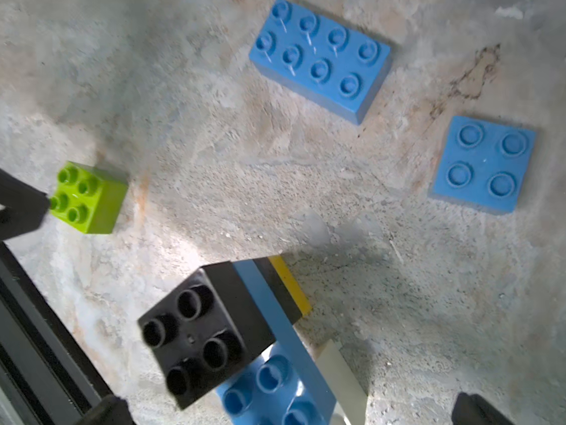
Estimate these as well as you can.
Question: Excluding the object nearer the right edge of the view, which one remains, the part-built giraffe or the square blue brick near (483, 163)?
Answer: The part-built giraffe

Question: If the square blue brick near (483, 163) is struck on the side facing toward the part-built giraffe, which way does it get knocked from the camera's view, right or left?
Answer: Right

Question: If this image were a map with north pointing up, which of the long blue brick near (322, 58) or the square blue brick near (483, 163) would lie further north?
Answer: The long blue brick

